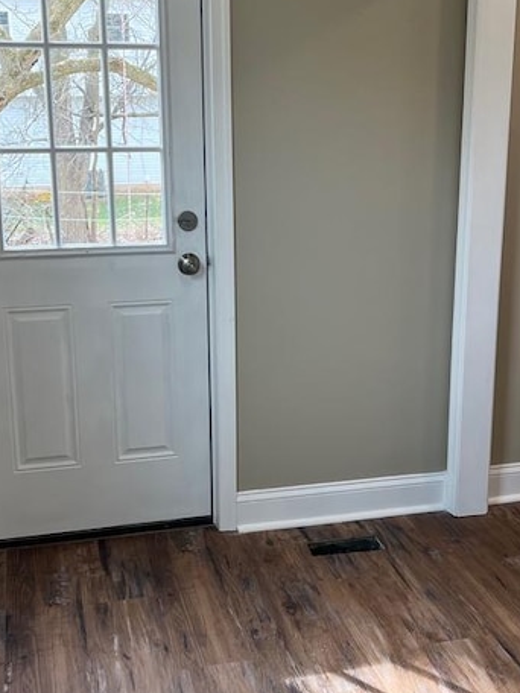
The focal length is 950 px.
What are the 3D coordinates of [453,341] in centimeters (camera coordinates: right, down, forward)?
(67, -2, 327)

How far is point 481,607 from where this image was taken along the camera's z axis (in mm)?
2780

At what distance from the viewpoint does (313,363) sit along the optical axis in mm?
3193

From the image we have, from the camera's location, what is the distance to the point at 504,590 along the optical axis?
2.86 m

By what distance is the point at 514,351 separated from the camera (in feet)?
11.0

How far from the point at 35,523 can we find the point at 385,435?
1211 mm

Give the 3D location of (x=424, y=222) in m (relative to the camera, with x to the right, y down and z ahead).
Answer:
(0.55, -0.42, 3.17)

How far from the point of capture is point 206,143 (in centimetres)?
297

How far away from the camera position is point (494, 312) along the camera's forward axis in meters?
3.19

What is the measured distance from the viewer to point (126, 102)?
2.92 meters

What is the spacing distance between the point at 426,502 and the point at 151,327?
118cm

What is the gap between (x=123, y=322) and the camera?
10.1 feet

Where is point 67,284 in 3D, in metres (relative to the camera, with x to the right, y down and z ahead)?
(-0.60, -0.19, 3.00)

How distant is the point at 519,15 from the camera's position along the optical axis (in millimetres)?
3076

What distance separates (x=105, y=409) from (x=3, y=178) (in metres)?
0.79

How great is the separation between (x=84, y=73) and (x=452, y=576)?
6.24 ft

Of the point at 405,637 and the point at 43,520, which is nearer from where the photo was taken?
the point at 405,637

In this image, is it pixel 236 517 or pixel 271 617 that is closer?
pixel 271 617

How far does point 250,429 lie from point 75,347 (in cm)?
63

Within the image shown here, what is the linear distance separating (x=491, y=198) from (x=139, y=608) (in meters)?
1.69
